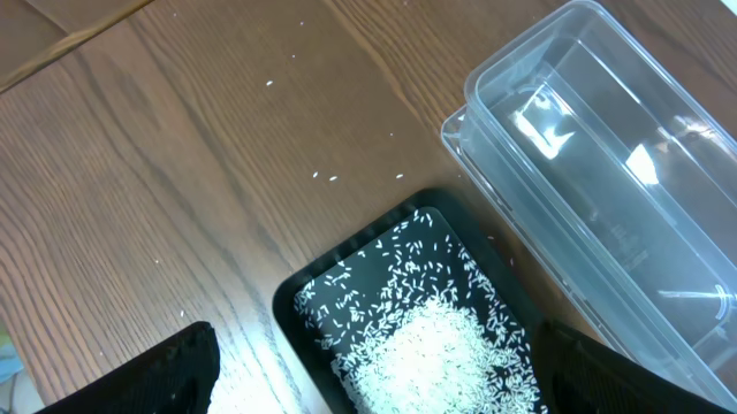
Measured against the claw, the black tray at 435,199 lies right.
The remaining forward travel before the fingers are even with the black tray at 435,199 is 27 centimetres.
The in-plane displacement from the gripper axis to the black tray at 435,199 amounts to 6 centimetres to the right and 8 centimetres down.
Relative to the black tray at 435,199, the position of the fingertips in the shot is lower.
